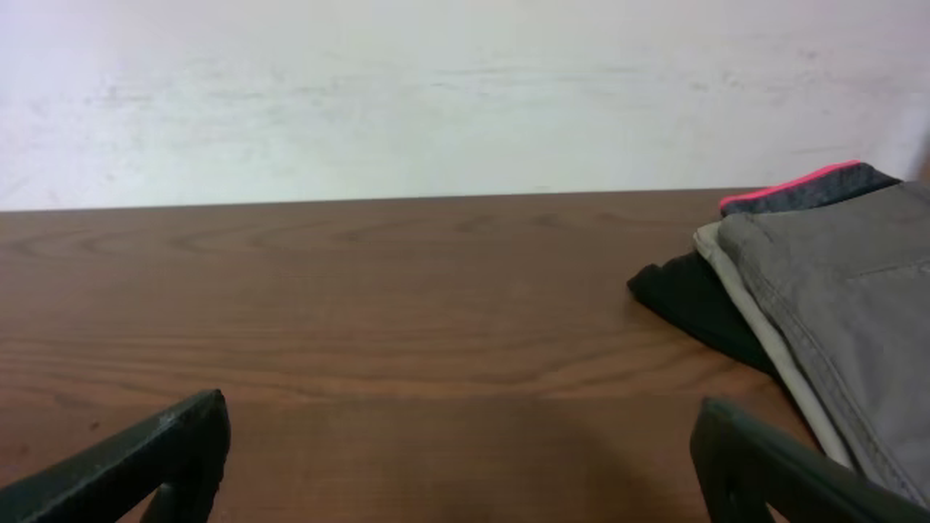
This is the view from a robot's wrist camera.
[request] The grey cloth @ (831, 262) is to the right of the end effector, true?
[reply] Yes
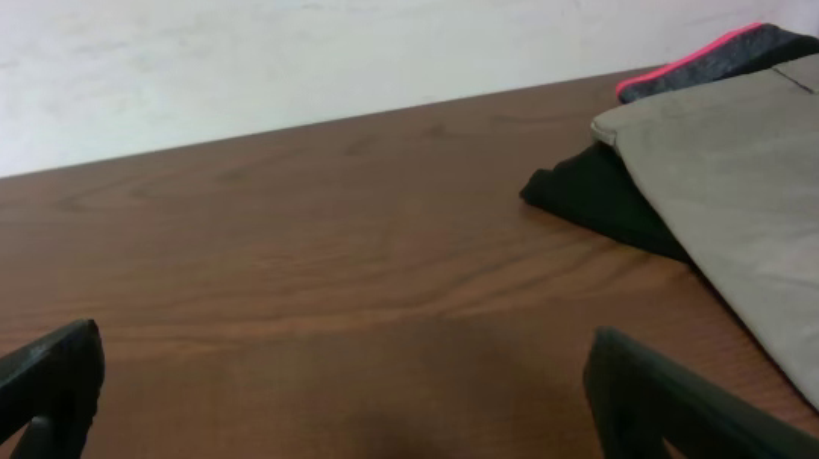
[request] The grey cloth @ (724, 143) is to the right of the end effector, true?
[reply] Yes
